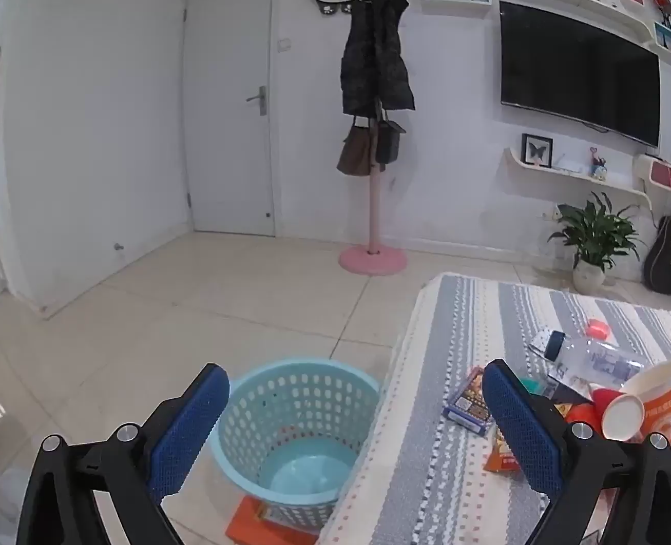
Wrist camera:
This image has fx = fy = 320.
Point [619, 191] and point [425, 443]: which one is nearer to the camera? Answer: point [425, 443]
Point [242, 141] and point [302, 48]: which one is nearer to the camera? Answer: point [302, 48]
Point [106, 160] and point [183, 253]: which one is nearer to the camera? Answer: point [106, 160]
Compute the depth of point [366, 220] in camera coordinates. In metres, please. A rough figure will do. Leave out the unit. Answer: 1.9
